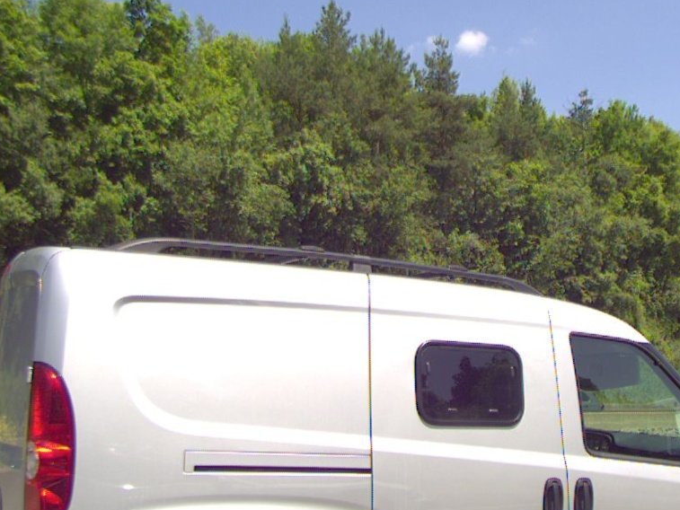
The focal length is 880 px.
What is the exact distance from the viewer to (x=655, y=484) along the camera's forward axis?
3883 mm

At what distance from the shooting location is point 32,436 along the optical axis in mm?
2773

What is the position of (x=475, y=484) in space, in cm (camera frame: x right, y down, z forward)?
(54, 87, 339)

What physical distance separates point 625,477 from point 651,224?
45.8 m

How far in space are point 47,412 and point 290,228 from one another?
3830 cm

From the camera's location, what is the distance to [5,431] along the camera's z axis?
2.76m

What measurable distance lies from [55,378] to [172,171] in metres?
34.7

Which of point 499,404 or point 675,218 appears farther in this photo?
point 675,218

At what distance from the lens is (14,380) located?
2.80 meters

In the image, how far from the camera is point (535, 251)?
44.4 meters

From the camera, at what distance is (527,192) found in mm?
45611

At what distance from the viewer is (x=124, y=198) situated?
3654 centimetres

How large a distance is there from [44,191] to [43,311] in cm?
3264

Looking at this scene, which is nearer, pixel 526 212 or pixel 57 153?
pixel 57 153

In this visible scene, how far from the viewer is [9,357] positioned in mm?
2818

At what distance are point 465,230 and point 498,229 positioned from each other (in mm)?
5609

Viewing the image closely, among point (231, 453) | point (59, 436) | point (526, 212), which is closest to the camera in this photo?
point (59, 436)

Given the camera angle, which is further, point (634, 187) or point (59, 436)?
point (634, 187)

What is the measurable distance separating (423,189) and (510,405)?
40.0 m

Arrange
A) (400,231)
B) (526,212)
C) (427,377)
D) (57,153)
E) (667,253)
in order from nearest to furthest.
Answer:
(427,377), (57,153), (400,231), (526,212), (667,253)

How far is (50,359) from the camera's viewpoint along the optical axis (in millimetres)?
2871

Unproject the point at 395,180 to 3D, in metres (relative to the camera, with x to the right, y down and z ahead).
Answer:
(2.60, -3.23, 41.17)

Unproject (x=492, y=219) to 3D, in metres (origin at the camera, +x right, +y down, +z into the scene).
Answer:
(8.04, -1.72, 46.21)
